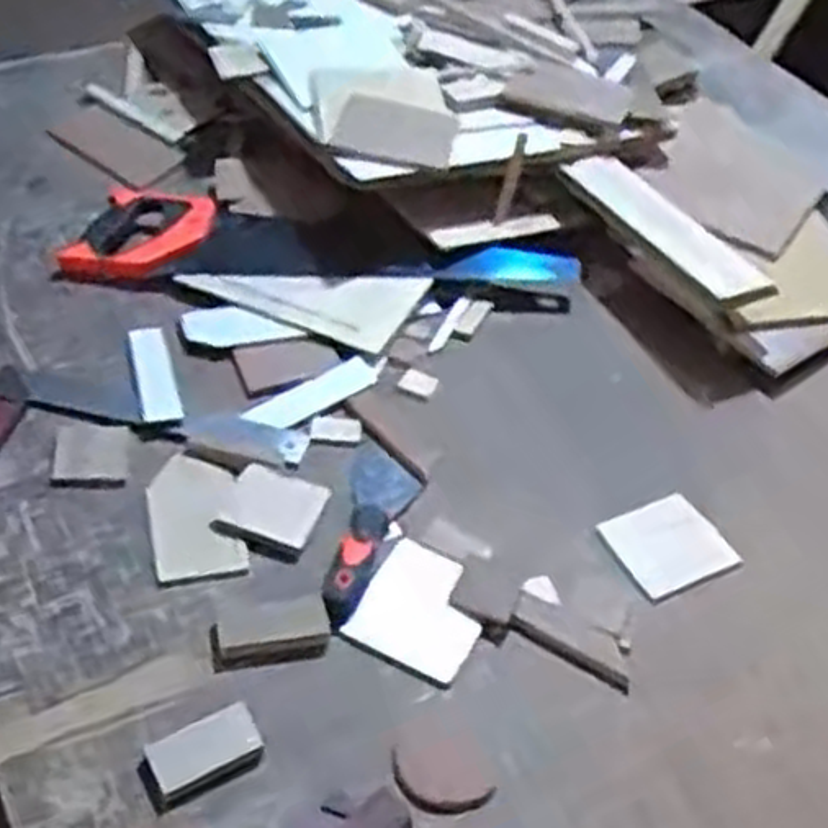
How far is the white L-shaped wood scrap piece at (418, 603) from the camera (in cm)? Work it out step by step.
Opposite edges: (368, 584), (477, 640)
Real span ~ 9.9 cm
Span in pixels = sqrt((477 - 368)**2 + (640 - 584)**2) = 123 px
Focal length ~ 1140 px
Depth = focal length * real span / span in pixels = 1140 * 9.9 / 123 = 91.8 cm
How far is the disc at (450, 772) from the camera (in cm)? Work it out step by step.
Opposite edges: (392, 770), (493, 770)
Real span ~ 7.4 cm
Span in pixels = 493 - 392 = 101 px
Depth = focal length * real span / span in pixels = 1140 * 7.4 / 101 = 83.5 cm
